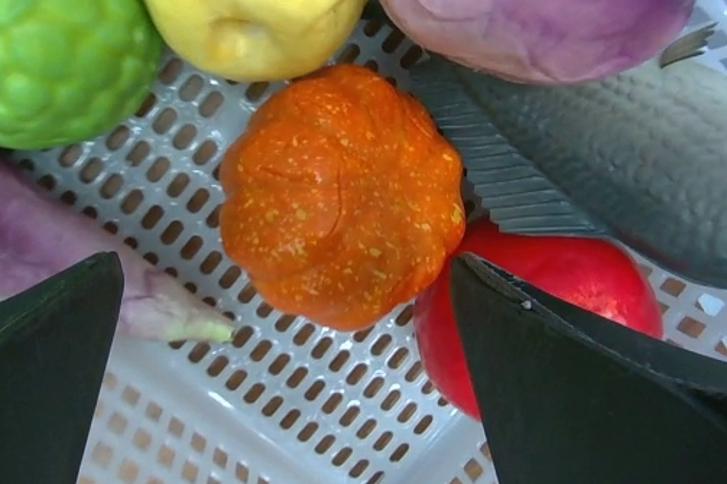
sideways move to the basket seen at <246, 463>:
Left: 14 millimeters.
